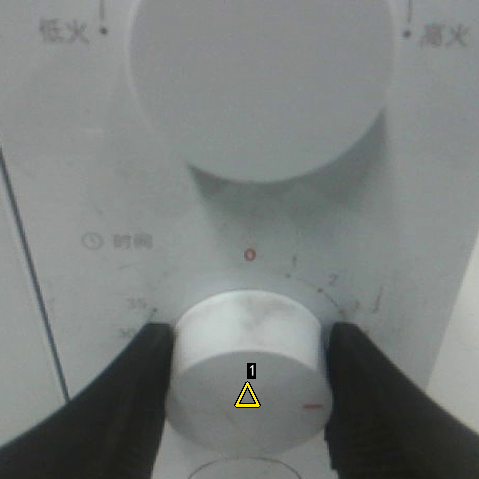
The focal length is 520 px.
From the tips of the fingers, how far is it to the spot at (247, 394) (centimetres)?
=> 1.3 cm
